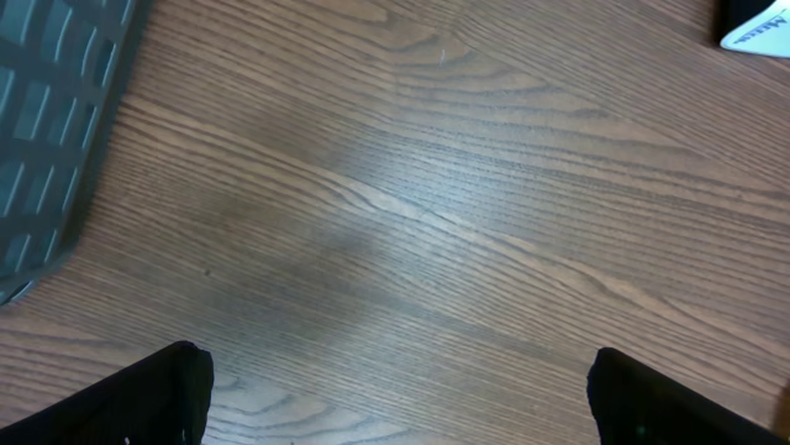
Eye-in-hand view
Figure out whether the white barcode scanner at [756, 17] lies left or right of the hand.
Right!
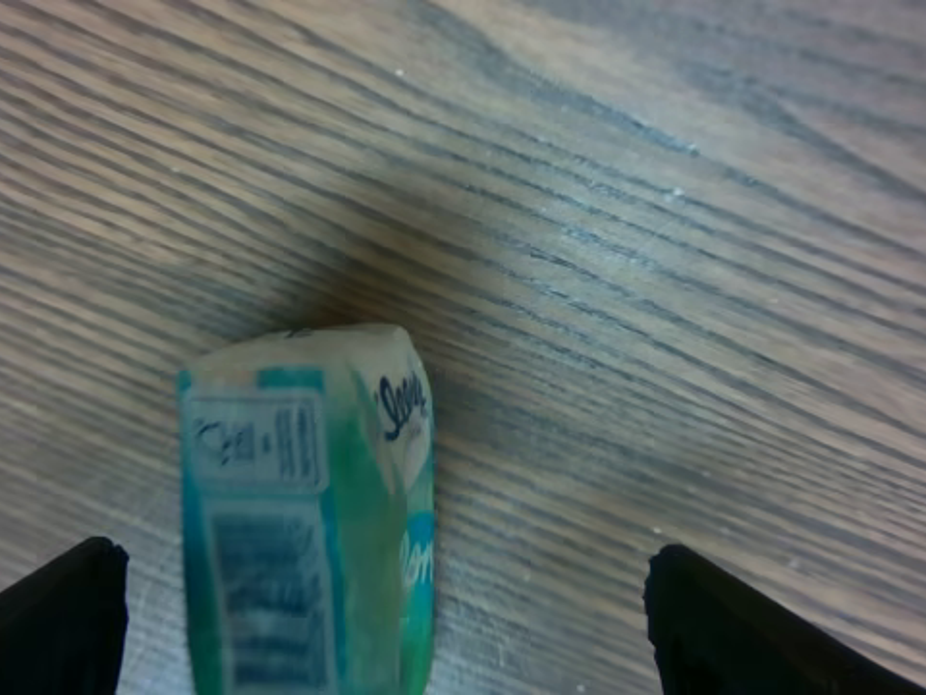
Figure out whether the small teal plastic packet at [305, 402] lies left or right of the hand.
Left!
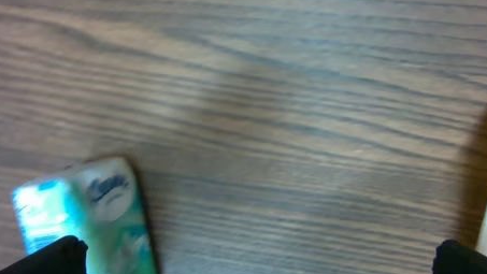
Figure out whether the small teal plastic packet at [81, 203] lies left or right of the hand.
Left!
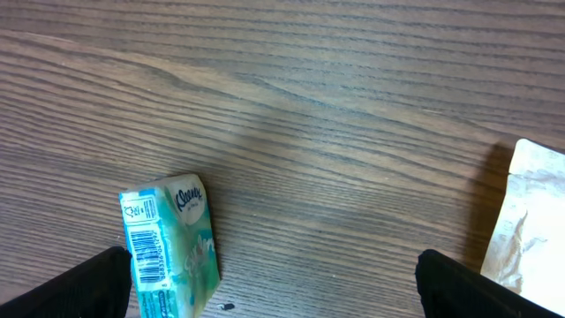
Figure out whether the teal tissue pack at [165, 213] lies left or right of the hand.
Left!
